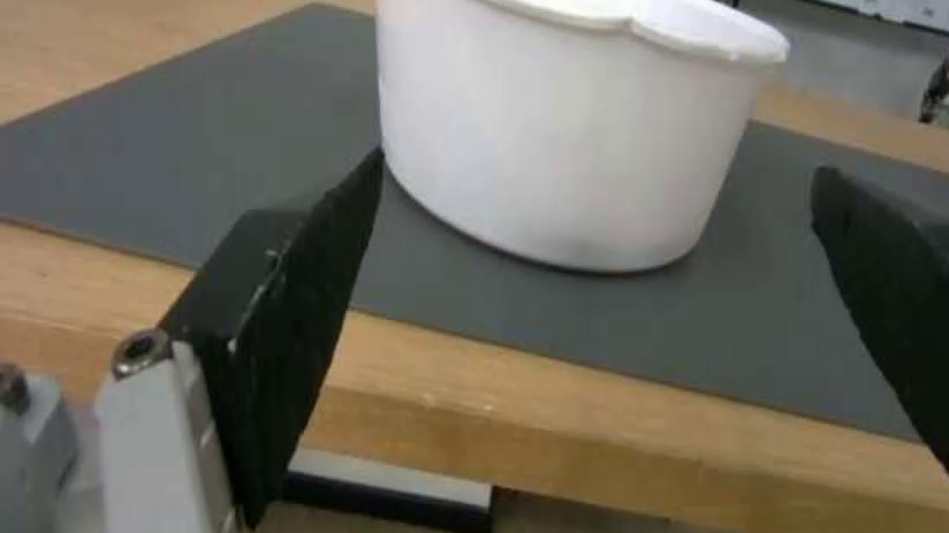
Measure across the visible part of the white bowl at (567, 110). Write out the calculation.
Real size: about 17.5 cm
Opposite edges: (378, 50), (730, 163)
Apparent size = sqrt((730 - 378)^2 + (163 - 50)^2) = 370 px
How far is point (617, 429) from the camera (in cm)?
20.8
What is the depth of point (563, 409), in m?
0.211
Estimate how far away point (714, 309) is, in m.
0.277
